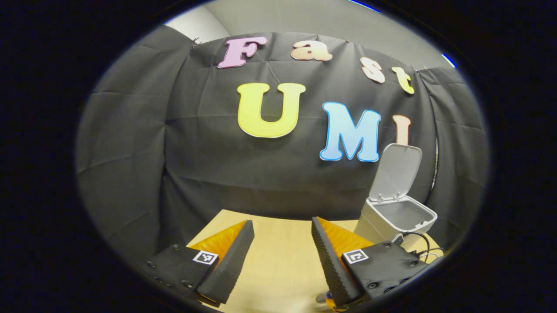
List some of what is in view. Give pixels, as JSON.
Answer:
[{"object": "cable", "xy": [427, 242]}, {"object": "garbage bin", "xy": [398, 217]}]

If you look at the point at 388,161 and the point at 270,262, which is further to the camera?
the point at 270,262

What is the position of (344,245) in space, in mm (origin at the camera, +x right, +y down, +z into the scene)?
(49, 73, 77)

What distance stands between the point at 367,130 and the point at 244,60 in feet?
2.806

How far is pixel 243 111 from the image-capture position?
0.652 metres

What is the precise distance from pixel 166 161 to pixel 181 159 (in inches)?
6.15

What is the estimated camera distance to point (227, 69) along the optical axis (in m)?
0.609

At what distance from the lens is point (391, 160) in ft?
1.020

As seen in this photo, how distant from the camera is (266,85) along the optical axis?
62.9 centimetres

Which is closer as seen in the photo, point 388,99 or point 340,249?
point 340,249

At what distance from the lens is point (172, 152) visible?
0.694m

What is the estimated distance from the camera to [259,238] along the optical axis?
19.85 inches

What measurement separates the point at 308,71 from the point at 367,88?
384mm

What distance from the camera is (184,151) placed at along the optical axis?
2.270 ft

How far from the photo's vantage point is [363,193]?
0.711 meters

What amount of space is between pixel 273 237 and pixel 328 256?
0.548 meters

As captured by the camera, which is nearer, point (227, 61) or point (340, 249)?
point (340, 249)

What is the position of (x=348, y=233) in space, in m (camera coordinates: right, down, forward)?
(0.061, 0.073, 0.096)
